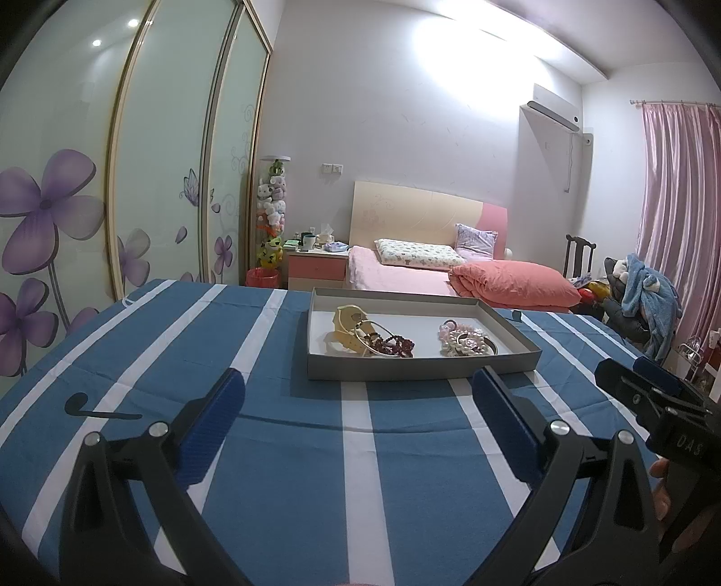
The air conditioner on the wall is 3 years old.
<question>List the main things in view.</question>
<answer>A striped cloth, a shallow tray holding hair accessories or jewellery, a bed with pillows, a bedside cabinet, sliding doors, a curtain, an air conditioner, a chair and black gripper jaws are in view.</answer>
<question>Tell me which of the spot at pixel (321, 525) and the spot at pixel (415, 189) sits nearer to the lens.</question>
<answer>The spot at pixel (321, 525).</answer>
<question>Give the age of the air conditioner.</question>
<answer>3 years</answer>
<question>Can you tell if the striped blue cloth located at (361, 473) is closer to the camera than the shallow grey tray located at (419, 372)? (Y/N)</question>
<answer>Y.</answer>
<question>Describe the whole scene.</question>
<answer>A gripper's black jaws reach over a blue and white striped surface, where a shallow tray holds a few small accessories. Behind it is a bedroom with a pink bed, a bedside cabinet and a pile of soft items near a pink curtain. Sliding doors with purple flowers stand on the left, and an air conditioner hangs on the far wall.</answer>
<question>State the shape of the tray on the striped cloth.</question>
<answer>The tray is rectangular with low, upright sides.</answer>
